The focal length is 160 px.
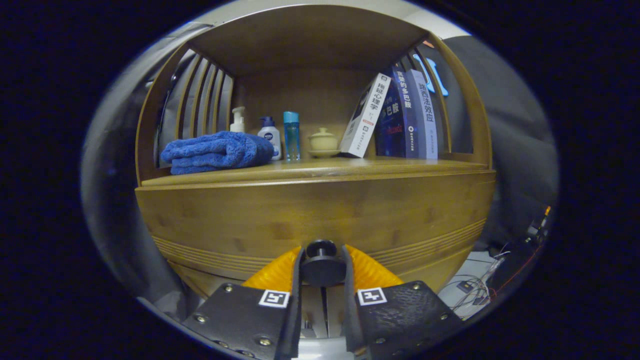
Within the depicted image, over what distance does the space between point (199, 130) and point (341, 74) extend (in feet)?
1.58

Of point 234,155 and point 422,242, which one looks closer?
point 422,242

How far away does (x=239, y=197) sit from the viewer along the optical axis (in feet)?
0.42

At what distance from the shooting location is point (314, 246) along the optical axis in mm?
138

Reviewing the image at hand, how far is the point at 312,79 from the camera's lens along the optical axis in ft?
1.41

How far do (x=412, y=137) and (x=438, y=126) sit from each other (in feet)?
0.23

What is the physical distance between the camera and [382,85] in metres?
0.29

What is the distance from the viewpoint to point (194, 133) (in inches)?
10.35

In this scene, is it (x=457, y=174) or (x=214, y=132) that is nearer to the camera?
(x=457, y=174)

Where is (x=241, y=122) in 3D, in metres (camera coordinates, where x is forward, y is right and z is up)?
(0.382, -0.227, 0.203)

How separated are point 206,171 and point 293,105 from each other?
377mm

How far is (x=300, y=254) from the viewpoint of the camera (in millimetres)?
123

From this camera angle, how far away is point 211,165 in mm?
186

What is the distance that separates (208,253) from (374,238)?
187 millimetres

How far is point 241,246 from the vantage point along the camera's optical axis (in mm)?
139

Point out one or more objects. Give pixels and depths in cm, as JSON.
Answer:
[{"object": "blue bottle", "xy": [291, 135], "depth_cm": 39.1}, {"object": "countertop", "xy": [320, 170], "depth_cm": 13.1}, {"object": "white pump bottle", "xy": [238, 120], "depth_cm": 37.5}, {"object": "folded blue towel", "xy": [217, 152], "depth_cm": 18.1}, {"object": "lidded cream cup", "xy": [323, 142], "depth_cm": 38.2}, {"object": "round black knob", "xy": [321, 265], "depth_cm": 11.0}]

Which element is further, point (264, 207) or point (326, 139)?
point (326, 139)

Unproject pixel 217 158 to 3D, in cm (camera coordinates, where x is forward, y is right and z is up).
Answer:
(18.3, -14.1, 4.3)
